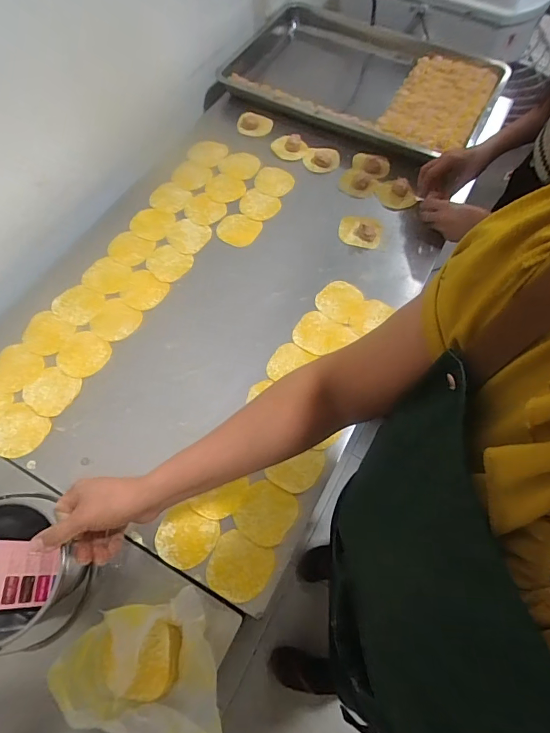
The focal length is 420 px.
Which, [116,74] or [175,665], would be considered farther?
[116,74]

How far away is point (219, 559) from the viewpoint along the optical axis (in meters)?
0.545

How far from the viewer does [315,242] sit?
78.7 cm

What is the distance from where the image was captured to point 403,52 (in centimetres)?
98.5

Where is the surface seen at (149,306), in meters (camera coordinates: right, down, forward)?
(-0.217, -0.103, 0.723)

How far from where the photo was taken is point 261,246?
0.777m

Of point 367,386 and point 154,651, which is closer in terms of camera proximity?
point 367,386

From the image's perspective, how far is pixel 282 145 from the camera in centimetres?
87.8

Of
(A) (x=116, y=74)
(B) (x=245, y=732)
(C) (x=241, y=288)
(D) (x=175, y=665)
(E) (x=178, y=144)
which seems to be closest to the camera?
(D) (x=175, y=665)

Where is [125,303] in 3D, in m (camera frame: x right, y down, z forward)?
(-0.258, -0.109, 0.723)

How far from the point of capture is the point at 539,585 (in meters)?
0.211

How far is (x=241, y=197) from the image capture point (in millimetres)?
834

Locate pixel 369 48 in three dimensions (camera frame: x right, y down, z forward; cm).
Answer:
(23.0, -77.8, 102.3)

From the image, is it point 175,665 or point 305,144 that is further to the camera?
point 305,144

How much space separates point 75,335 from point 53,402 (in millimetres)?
120

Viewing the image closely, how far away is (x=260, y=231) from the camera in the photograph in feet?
2.596

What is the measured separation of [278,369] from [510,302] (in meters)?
0.453

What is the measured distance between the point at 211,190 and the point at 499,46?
32.02 inches

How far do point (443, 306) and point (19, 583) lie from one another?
0.525 metres

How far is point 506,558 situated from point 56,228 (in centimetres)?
82.7

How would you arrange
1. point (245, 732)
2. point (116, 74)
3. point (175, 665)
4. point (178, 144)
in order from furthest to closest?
point (245, 732) → point (178, 144) → point (116, 74) → point (175, 665)

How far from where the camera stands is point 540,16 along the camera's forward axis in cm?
101.9

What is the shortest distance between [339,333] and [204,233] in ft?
1.074
